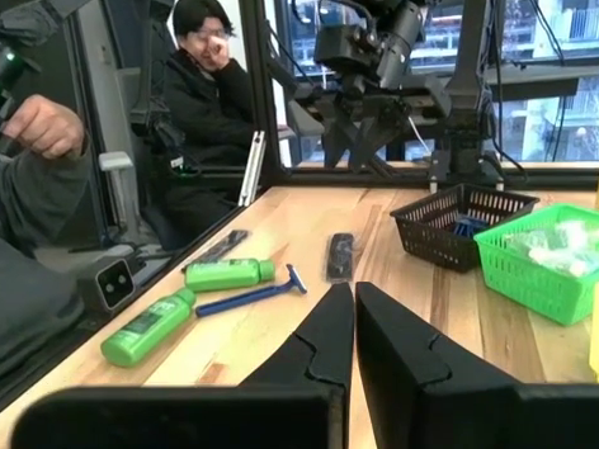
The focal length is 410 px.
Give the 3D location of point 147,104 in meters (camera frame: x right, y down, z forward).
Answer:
(-0.327, -0.260, 0.912)

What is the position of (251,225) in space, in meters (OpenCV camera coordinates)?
(-0.073, 0.001, 0.646)

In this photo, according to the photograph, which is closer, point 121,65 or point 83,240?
point 121,65

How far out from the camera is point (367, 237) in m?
0.561

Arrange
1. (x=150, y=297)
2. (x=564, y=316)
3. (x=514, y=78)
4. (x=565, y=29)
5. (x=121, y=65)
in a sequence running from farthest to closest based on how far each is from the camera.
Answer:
(x=565, y=29) → (x=121, y=65) → (x=514, y=78) → (x=150, y=297) → (x=564, y=316)

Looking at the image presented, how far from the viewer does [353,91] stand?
0.426m

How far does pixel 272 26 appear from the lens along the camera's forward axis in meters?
0.735

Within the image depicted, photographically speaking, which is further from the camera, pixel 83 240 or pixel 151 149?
pixel 83 240

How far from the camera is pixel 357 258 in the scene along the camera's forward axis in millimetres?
509

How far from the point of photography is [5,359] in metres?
0.610

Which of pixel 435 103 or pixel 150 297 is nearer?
pixel 435 103

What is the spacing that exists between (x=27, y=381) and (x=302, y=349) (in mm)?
389

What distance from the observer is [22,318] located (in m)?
0.632

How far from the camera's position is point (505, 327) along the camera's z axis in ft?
1.178

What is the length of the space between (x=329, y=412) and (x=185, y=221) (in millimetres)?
1623

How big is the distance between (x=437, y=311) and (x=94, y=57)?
2148 mm

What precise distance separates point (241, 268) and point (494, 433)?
0.434 meters

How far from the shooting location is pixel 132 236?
5.981 feet

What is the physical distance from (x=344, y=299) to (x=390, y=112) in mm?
360

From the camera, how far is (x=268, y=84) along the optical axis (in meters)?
0.749

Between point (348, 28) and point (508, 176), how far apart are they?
46.1 cm

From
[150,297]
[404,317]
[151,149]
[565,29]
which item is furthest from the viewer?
[565,29]

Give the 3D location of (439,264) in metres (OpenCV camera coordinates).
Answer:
(0.162, 0.046, 0.467)
